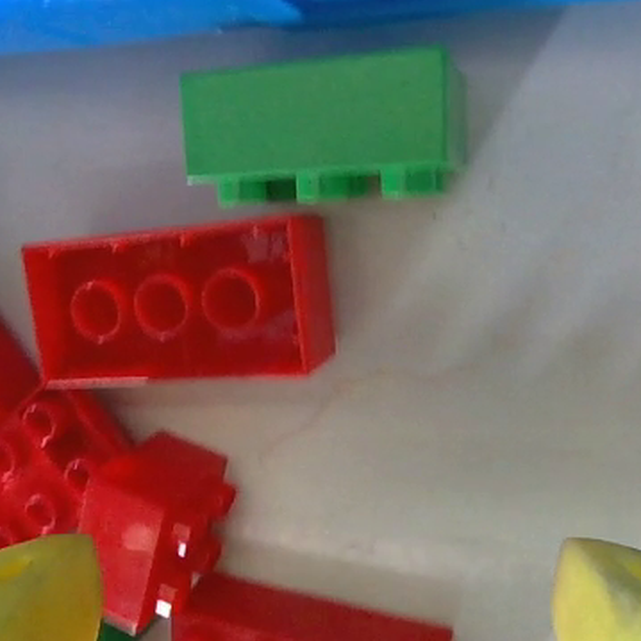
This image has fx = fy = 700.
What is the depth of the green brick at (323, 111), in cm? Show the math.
True size ≈ 2.5 cm
Edges: (319, 57), (332, 201)
Apparent size = √((332 - 319)² + (201 - 57)²) = 145 px
Distance from the camera = focal length × true size / apparent size = 700 × 2.5 / 145 = 12.1 cm
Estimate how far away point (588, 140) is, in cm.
13.6
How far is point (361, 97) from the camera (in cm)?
11.7
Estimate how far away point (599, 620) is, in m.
0.08
